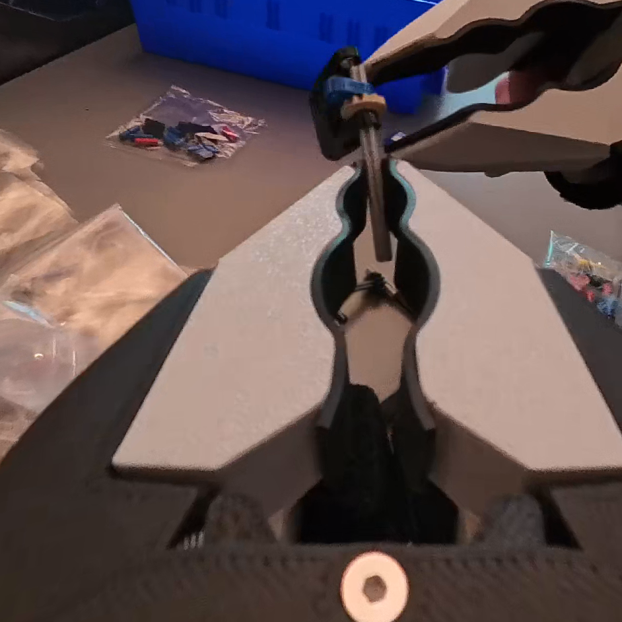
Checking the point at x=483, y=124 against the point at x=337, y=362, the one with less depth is the point at x=337, y=362.
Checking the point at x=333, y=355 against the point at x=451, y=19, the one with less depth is the point at x=333, y=355.
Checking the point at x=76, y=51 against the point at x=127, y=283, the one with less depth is the point at x=127, y=283.
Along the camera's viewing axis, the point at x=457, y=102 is 46.8 cm out.
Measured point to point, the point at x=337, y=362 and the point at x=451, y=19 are 11.3 cm apart.
